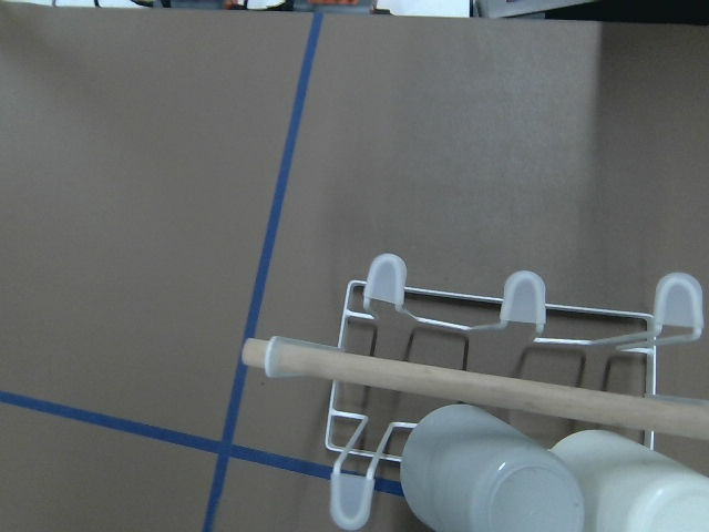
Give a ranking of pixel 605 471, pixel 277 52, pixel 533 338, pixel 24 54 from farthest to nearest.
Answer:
1. pixel 24 54
2. pixel 277 52
3. pixel 533 338
4. pixel 605 471

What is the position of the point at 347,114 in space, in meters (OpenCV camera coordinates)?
(-0.008, -0.135, 0.461)

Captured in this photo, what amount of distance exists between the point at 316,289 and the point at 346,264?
0.033 meters

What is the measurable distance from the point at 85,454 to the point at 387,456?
26.2 cm

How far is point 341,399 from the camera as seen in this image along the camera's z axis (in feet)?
1.339

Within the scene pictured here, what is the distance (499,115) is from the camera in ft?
1.423

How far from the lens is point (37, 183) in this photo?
508mm

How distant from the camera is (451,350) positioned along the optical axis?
40.1 cm

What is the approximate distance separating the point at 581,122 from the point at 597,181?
5.2 cm

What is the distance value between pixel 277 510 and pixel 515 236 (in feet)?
0.940

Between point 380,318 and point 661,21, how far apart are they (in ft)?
1.331

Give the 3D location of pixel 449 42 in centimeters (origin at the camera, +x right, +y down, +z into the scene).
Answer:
(8.3, -19.7, 45.6)

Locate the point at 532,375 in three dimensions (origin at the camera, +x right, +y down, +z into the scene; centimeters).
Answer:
(13.3, 8.3, 38.6)

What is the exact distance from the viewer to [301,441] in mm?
408

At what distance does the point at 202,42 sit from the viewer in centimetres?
50.6

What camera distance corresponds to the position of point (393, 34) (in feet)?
1.536

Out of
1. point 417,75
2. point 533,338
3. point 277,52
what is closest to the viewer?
point 533,338

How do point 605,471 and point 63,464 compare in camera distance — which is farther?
point 63,464

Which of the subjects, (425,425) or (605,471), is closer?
(605,471)

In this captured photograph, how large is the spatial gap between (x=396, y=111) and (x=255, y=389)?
268 mm

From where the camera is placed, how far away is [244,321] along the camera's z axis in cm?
43.8

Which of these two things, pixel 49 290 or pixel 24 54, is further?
pixel 24 54

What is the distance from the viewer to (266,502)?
0.404 m
